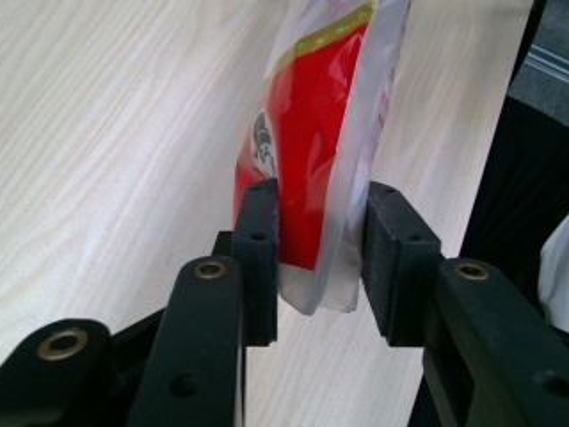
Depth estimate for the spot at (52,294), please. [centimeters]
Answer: 23.7
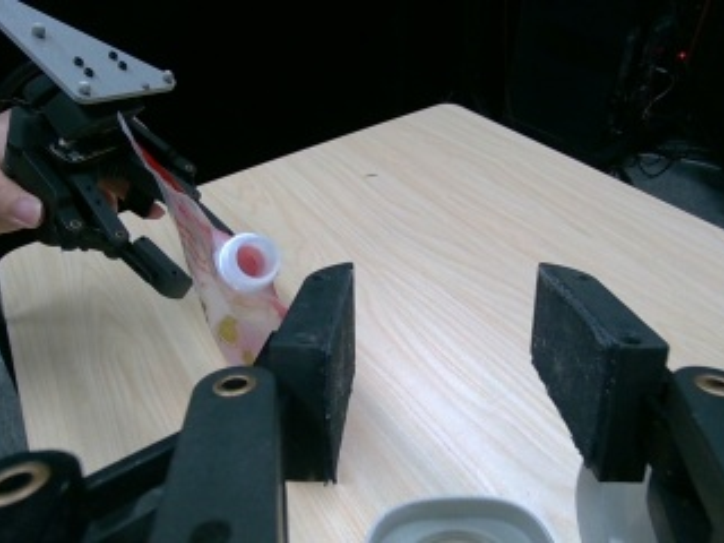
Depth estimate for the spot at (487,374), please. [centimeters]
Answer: 35.6
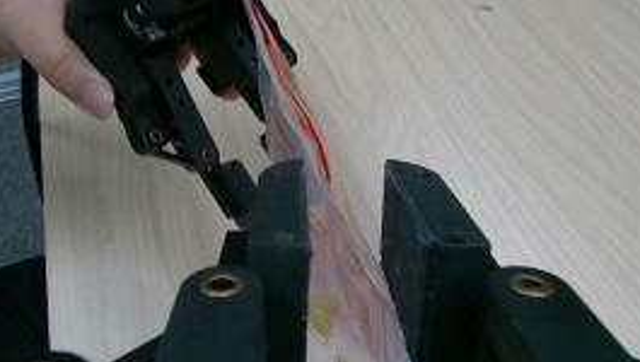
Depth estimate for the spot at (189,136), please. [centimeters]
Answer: 20.5
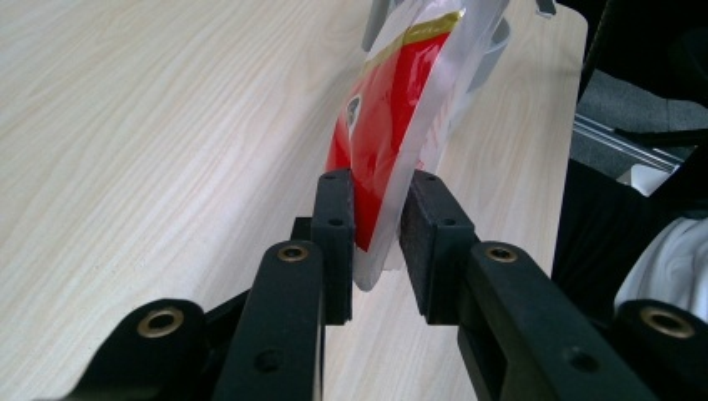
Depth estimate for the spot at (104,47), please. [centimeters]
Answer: 31.8
